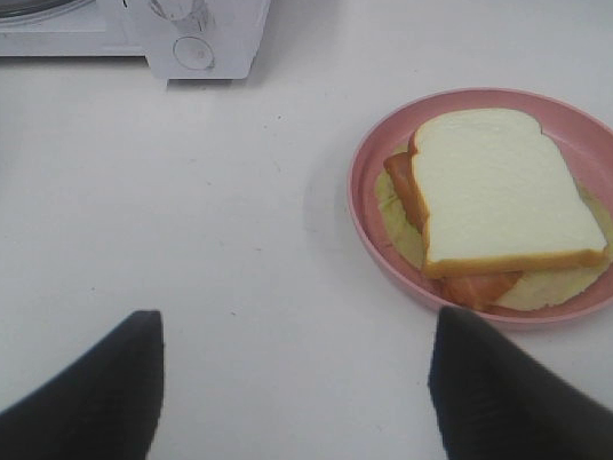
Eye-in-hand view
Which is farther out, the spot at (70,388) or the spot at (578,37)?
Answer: the spot at (578,37)
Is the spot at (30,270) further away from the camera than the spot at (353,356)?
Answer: yes
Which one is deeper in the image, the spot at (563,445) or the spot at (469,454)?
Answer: the spot at (469,454)
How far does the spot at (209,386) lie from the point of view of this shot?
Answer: about 37 centimetres
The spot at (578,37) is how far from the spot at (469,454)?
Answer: about 55 centimetres
